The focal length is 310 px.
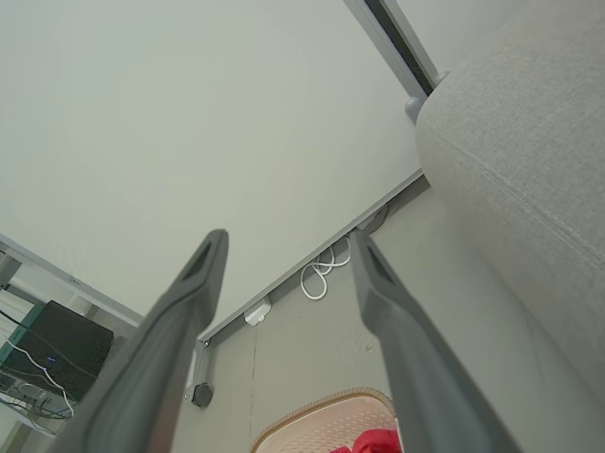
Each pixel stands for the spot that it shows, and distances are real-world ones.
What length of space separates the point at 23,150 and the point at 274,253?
635mm

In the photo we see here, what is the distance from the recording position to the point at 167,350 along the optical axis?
65mm

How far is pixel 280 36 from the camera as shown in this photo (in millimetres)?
592

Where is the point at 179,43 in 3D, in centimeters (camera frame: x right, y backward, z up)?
(-23.8, -57.5, 35.4)

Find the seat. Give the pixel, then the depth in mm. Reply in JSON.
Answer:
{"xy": [571, 138], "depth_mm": 219}

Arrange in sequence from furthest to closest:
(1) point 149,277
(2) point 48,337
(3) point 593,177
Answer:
1. (2) point 48,337
2. (1) point 149,277
3. (3) point 593,177

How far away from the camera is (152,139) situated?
66.4 centimetres

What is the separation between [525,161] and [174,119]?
24.94 inches

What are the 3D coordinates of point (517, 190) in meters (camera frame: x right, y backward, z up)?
(0.172, -0.247, 0.029)

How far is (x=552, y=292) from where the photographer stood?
0.738 ft

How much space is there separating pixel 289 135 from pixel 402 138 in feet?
0.885

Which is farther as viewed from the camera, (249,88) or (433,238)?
(433,238)

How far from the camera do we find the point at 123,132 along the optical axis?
64.8 cm

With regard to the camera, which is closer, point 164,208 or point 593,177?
point 593,177

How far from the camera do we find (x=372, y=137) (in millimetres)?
727

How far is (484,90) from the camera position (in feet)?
1.068

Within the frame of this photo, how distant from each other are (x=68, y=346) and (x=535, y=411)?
7.292 feet

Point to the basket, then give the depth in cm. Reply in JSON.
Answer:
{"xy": [325, 418], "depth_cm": 47.9}

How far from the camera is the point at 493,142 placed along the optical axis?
11.18 inches
